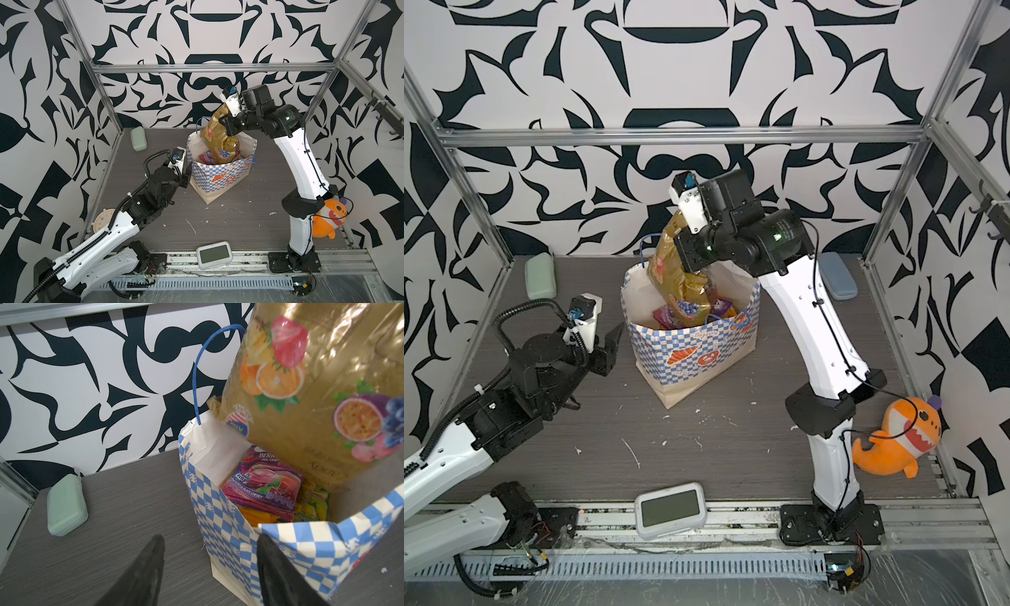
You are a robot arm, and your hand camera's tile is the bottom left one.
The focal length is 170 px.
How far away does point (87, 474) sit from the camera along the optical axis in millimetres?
608

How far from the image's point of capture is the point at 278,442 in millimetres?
172

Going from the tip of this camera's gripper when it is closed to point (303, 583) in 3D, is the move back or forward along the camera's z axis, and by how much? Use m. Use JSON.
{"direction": "back", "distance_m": 0.034}

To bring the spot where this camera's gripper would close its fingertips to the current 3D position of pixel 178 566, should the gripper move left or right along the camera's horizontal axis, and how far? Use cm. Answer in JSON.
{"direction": "left", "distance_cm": 5.1}

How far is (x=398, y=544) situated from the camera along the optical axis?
0.32m

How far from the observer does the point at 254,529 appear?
13.0 centimetres

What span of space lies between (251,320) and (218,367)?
42.4cm

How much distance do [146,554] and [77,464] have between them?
62.9 cm

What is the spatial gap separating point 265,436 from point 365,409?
79mm

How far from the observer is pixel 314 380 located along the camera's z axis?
13.1 centimetres

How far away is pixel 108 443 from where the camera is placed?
56.9 cm

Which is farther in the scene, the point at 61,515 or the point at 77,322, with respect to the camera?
the point at 61,515

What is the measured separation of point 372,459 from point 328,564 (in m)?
0.10

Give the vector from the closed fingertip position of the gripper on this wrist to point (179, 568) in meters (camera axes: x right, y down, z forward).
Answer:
(-0.048, 0.167, 0.255)

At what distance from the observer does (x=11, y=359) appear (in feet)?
1.28

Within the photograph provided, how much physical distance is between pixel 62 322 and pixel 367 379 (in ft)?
1.80

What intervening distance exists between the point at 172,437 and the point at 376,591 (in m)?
0.60

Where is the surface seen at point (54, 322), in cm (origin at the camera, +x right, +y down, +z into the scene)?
(-32.3, -27.0, 37.4)

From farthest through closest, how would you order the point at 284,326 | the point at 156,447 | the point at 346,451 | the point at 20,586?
the point at 156,447 > the point at 20,586 > the point at 346,451 > the point at 284,326

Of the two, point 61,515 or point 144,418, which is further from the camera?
point 144,418

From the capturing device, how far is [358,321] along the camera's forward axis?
108 millimetres

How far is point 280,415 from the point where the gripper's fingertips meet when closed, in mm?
123

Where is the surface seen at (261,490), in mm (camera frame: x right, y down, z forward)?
(104, 58, 289)

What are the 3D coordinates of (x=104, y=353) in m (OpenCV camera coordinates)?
(-0.248, -0.242, 0.433)

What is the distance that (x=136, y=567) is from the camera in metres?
0.07

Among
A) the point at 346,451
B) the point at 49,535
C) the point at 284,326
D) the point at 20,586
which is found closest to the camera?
the point at 284,326

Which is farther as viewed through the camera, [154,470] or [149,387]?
[154,470]
